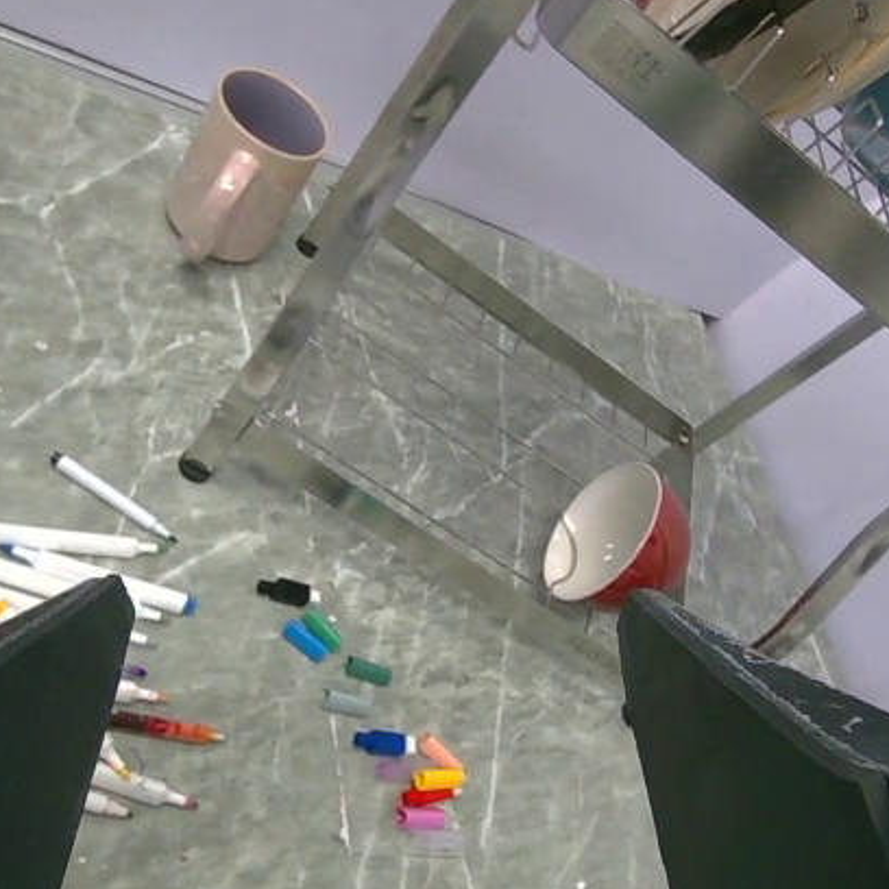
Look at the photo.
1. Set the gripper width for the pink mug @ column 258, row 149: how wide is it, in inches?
roughly 3.1 in
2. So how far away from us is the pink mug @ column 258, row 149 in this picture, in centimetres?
roughly 57.2 cm
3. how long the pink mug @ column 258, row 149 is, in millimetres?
roughly 141 mm
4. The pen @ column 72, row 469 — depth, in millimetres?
roughly 507 mm
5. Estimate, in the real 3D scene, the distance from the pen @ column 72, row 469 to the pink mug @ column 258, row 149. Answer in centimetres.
roughly 24.8 cm
